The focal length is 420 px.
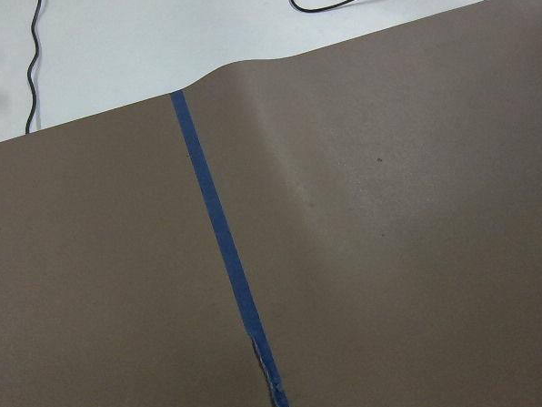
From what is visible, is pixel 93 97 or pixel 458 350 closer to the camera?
pixel 458 350

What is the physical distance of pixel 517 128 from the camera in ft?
1.009

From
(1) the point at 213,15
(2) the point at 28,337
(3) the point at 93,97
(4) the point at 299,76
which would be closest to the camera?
(2) the point at 28,337

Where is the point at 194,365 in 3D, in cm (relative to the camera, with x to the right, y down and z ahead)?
(-4.4, 9.4, 24.4)

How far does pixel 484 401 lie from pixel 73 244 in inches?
10.50

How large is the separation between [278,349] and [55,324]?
13.8 centimetres

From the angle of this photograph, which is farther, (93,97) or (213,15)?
(213,15)

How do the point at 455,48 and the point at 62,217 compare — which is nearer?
the point at 62,217

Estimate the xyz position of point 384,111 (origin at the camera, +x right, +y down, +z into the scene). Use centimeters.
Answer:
(8.6, -7.0, 32.1)

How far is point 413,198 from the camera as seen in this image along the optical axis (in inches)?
11.27

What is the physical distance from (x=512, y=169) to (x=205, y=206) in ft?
0.703

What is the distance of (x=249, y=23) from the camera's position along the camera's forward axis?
526 millimetres

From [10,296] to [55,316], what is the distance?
0.115 feet

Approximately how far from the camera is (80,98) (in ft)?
1.575

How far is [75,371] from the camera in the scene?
0.247m

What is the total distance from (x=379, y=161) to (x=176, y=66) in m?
0.301

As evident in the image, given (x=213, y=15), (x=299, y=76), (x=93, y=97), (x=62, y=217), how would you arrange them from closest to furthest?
(x=62, y=217)
(x=299, y=76)
(x=93, y=97)
(x=213, y=15)

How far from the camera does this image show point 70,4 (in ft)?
1.828

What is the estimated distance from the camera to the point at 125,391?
0.790 ft

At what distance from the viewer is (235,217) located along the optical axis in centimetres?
28.6

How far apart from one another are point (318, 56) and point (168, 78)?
211 mm

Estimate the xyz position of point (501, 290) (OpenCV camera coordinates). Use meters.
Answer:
(0.139, 0.053, 0.254)

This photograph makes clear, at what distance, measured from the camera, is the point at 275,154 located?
307 mm
